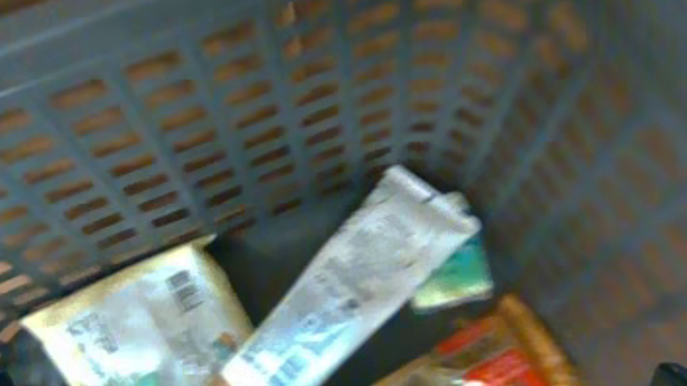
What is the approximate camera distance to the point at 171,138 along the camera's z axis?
330 millimetres

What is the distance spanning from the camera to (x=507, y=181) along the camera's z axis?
1.271 feet

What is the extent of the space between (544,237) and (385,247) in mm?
102

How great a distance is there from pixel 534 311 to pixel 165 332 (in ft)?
0.785

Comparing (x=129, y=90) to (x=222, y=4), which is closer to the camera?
(x=222, y=4)

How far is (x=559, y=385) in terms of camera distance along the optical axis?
38.7 cm

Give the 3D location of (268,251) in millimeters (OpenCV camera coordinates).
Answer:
(-54, 42, 458)

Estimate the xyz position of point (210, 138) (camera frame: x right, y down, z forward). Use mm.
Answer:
(-73, -30, 345)

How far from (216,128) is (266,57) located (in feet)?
0.183

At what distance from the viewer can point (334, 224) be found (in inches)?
18.11

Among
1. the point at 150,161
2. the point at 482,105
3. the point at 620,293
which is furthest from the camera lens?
the point at 482,105

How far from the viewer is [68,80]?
0.881ft

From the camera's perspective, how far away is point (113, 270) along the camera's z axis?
0.415 metres

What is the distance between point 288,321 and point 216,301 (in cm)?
5.8

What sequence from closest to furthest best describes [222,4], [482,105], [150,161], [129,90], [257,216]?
[222,4] → [129,90] → [150,161] → [482,105] → [257,216]

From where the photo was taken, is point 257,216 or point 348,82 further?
point 257,216

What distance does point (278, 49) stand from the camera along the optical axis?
0.306 meters

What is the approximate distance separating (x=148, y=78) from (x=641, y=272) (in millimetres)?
244

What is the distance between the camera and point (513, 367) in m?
0.394

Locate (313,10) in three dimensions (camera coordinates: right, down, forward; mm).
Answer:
(-14, -85, 291)

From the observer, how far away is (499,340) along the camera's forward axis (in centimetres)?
40.7

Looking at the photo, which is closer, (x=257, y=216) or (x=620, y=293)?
(x=620, y=293)

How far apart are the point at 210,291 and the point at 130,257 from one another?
5.6 centimetres
